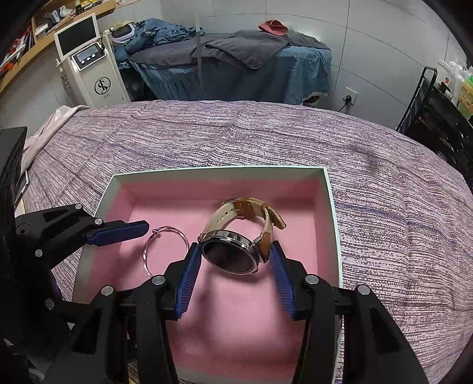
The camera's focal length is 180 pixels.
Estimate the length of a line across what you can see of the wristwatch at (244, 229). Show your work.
True span ~ 6.2 cm
Edge pixels: (220, 268), (263, 201)
Span in the image = sqrt((263 - 220)**2 + (268 - 201)**2) = 80 px
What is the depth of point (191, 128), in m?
0.257
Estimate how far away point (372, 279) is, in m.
0.111
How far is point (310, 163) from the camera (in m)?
0.187
